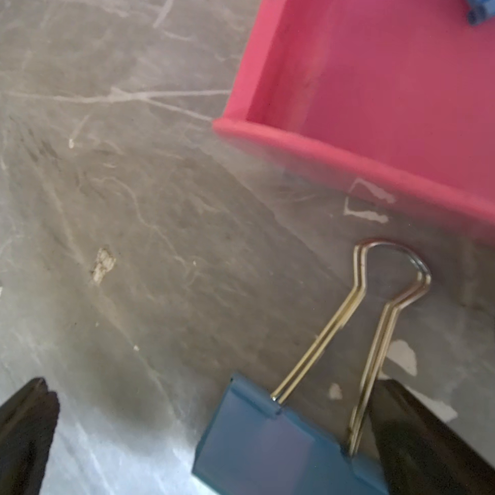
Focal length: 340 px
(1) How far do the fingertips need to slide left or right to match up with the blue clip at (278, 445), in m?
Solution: 0.021 meters right or so.
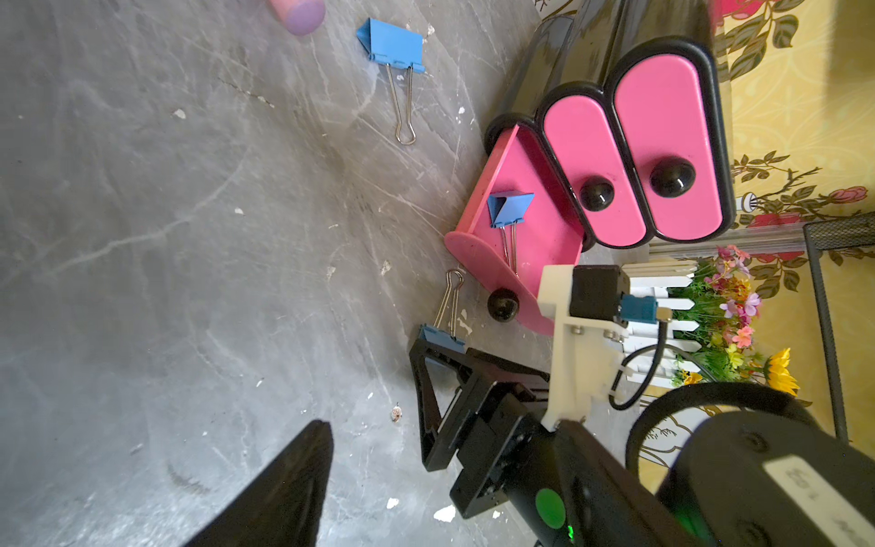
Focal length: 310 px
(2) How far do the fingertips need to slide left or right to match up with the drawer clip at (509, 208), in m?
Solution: 0.070 meters right or so.
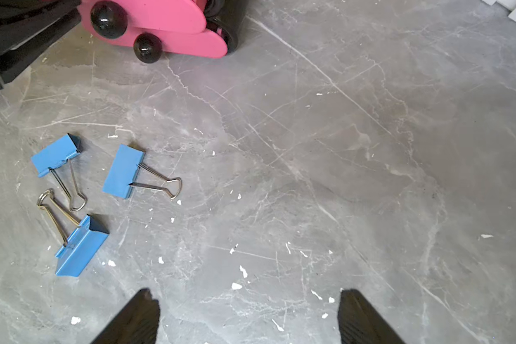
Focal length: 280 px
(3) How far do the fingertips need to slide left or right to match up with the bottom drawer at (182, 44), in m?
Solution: 0.071 meters left or so.
